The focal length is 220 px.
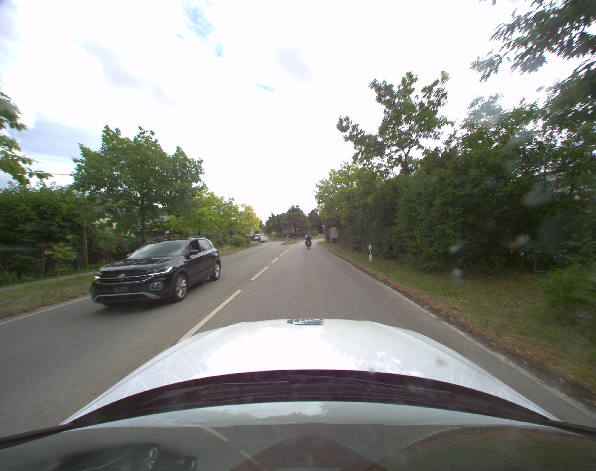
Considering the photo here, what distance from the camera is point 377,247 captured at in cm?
1328

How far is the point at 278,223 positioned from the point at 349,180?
182 feet

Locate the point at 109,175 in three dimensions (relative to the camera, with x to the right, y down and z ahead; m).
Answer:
(-8.45, -2.53, 9.79)

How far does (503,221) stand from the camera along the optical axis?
26.1 ft

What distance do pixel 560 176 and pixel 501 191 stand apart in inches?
83.0

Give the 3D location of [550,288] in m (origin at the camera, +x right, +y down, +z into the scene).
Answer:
(4.22, 0.92, 3.79)

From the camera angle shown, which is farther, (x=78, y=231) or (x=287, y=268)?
(x=78, y=231)

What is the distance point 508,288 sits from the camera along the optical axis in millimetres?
5706

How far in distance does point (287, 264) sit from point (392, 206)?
6.06 m

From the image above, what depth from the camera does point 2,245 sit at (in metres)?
10.8

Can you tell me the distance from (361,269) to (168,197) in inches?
475

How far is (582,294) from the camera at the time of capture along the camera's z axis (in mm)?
3009

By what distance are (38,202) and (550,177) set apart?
24.0m

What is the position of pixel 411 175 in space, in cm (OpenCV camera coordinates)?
(468, -247, 957)

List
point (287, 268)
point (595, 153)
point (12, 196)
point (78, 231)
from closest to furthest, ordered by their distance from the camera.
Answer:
1. point (595, 153)
2. point (287, 268)
3. point (12, 196)
4. point (78, 231)

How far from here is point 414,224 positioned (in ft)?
28.6

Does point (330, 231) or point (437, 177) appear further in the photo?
point (330, 231)

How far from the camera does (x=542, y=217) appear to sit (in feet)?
21.0

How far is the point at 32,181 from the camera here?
5.81 meters

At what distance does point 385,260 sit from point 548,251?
5858mm

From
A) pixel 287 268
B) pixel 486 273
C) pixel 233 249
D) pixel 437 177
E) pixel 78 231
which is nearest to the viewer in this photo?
pixel 486 273

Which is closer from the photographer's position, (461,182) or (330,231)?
(461,182)

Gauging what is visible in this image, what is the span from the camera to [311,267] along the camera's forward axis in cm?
1039
